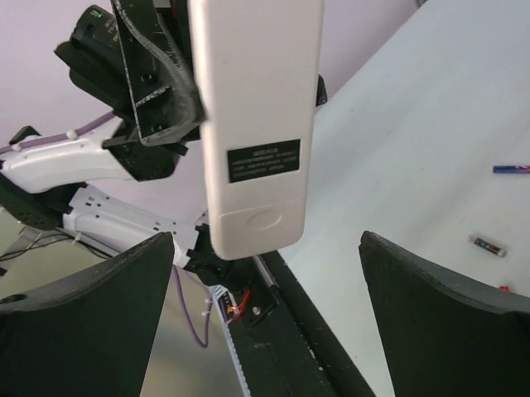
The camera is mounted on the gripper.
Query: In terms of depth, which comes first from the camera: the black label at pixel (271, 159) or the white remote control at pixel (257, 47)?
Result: The white remote control
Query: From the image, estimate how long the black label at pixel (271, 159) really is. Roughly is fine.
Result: 4 cm
